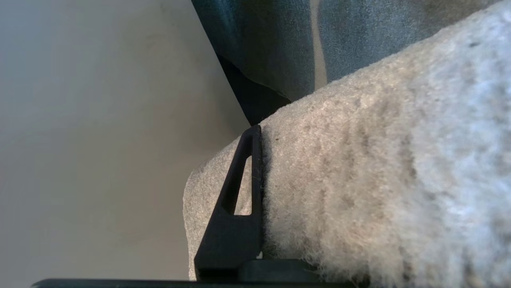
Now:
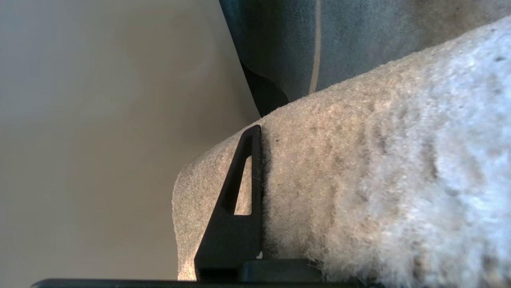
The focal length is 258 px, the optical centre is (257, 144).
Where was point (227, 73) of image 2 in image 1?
[214, 94]
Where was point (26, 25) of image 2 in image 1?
out of view
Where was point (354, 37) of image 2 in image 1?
[356, 45]
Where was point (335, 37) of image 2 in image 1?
[336, 46]
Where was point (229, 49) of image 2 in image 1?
[215, 68]
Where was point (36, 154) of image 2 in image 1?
out of view
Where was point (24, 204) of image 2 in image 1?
out of view
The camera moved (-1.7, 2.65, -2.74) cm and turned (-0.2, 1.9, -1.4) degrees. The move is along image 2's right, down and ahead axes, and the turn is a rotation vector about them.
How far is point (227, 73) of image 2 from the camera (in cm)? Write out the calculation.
In image 1: (214, 94)
Lens distortion: small
With the camera's turn undone = (214, 94) rotated by (0.2, -1.9, 1.4) degrees = (206, 92)
Disparity in x = 206 - 227 = -21 px
Pixels from centre = 206 - 257 = -51 px
Depth = (focal length * move right - pixels from centre * move ahead) / disparity = (258 * (-1.7) - (-51) * (-2.74)) / (-21) = (-438.6 - 139.74) / (-21) = -578.34 / (-21) = 27.5 cm
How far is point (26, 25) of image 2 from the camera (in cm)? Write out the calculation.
In image 1: out of view, so can't triangulate
Depth ≈ 15.6 cm
